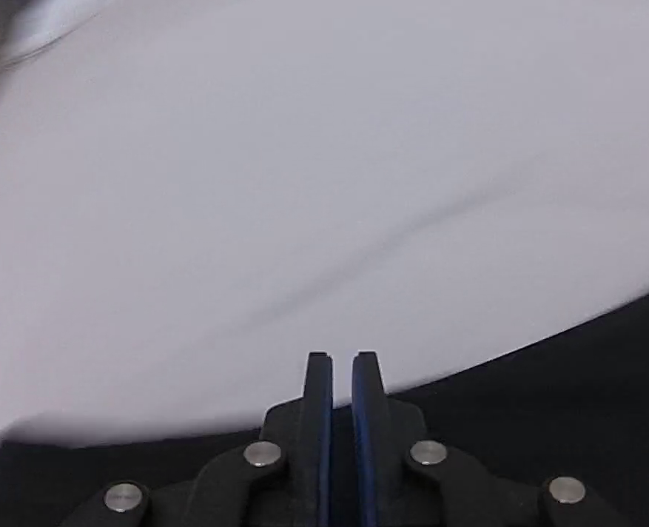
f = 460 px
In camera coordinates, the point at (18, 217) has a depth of 51.9 centimeters.
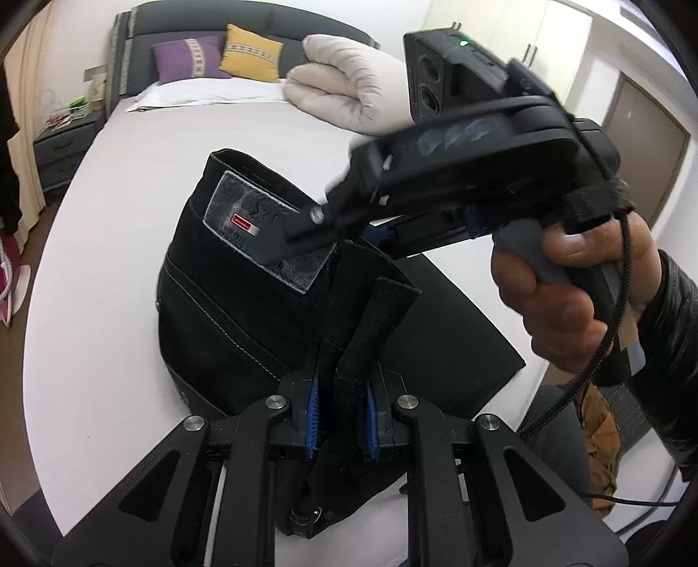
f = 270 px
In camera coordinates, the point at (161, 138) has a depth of 61.9 centimeters.
